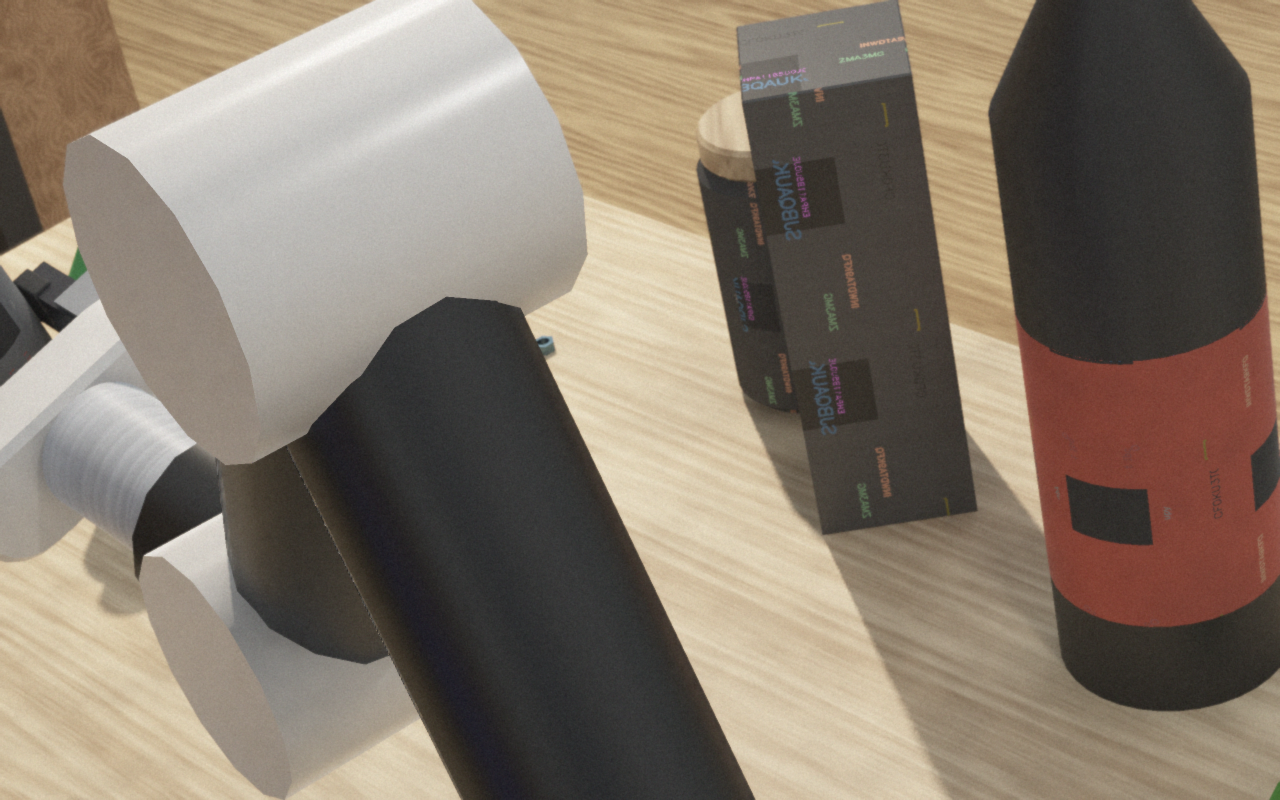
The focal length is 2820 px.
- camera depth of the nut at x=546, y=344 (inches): 52.5
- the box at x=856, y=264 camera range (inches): 43.4
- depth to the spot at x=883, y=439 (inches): 45.1
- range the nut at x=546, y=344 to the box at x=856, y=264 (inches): 10.5
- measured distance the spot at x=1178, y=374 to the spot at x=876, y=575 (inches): 8.6
